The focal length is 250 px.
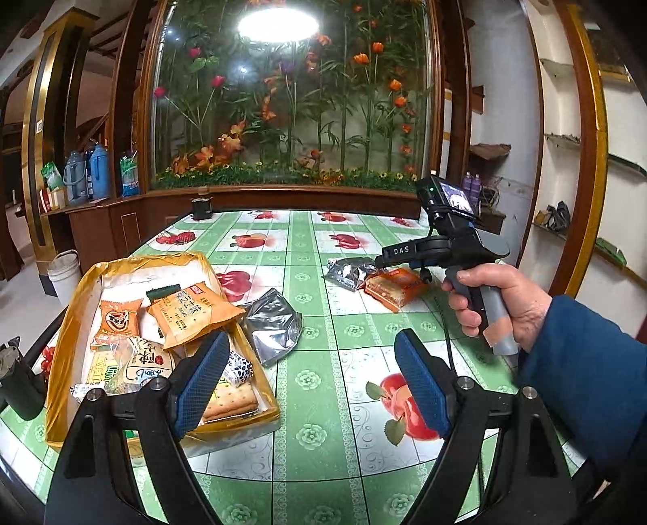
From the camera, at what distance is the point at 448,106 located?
1.266 meters

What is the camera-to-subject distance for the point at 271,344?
23.1 centimetres

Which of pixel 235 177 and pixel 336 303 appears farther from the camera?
pixel 235 177

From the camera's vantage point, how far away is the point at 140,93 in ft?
3.125

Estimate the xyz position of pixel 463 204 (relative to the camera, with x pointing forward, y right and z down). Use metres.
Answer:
(0.252, 0.181, -0.072)

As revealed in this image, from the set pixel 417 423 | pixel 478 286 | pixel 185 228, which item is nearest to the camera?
pixel 417 423

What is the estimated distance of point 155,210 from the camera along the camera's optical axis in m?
1.259

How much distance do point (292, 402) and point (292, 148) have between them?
4.521 ft

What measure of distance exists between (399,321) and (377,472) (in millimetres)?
192

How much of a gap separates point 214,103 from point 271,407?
1.494m

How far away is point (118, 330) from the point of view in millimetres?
211

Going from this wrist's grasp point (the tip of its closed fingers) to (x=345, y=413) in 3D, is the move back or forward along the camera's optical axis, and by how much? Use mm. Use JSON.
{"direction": "forward", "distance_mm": 45}

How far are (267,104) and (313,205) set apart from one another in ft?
2.118

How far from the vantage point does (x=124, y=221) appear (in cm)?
117.2

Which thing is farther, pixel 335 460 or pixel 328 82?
pixel 328 82

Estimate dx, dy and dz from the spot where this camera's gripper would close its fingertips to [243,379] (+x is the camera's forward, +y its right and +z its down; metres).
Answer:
(0.041, -0.052, 0.053)

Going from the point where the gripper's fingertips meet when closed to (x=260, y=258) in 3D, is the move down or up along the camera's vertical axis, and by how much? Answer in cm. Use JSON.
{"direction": "up", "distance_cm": 4.7}

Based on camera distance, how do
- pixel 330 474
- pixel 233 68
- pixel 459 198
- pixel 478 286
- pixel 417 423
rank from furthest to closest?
pixel 233 68 > pixel 459 198 > pixel 478 286 > pixel 417 423 > pixel 330 474

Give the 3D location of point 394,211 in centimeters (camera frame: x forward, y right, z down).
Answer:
(142.3, 50.0, -32.1)

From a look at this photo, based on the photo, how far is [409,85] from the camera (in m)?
1.179

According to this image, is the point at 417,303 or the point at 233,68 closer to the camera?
the point at 417,303

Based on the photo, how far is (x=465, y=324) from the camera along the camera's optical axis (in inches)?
8.76

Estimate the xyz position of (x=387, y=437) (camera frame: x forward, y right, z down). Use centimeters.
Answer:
(15.3, 5.9, 13.3)

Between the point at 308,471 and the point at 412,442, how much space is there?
0.272ft

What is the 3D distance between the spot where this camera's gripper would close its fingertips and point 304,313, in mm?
171

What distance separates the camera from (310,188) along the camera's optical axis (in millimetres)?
1315

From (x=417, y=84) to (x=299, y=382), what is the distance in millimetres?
1732
